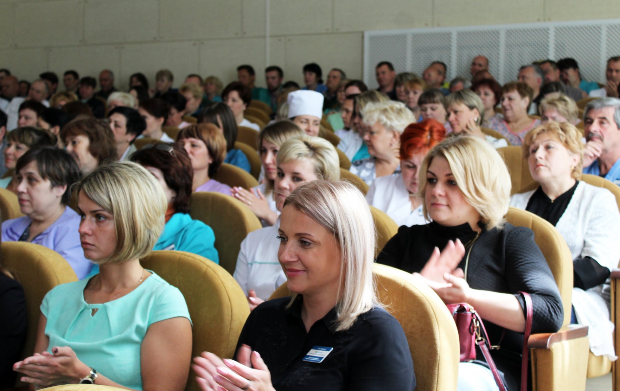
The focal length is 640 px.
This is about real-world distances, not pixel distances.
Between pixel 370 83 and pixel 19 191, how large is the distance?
5.83m

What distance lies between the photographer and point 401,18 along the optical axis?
7.67 meters

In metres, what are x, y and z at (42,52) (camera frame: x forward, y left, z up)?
(9.38, 3.92, 2.09)

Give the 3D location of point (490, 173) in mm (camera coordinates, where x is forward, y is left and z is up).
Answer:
(1749, -496, 60)

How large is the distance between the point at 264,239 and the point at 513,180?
4.58 ft

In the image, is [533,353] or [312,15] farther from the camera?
[312,15]

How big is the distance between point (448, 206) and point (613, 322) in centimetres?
87

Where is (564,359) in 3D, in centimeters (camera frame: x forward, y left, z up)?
(159, -64, -41)

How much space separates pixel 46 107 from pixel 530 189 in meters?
4.01

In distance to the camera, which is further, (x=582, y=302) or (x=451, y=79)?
(x=451, y=79)

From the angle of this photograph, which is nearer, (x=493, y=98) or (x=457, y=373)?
(x=457, y=373)

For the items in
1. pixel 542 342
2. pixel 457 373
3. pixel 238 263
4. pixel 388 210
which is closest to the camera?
pixel 457 373

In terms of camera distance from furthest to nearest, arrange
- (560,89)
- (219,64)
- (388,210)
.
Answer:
(219,64) → (560,89) → (388,210)

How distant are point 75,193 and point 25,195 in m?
0.86

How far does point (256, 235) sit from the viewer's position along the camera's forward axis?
227 cm

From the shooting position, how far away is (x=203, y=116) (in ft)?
13.4

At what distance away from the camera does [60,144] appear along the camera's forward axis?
4.32 metres

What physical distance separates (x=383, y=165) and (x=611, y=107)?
3.79 ft

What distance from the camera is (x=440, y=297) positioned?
56.5 inches

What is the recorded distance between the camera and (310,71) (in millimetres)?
7631

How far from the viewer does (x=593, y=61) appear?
6.99 m

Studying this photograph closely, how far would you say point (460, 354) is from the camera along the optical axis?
1.47m

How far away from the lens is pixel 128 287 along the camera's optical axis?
5.41 ft
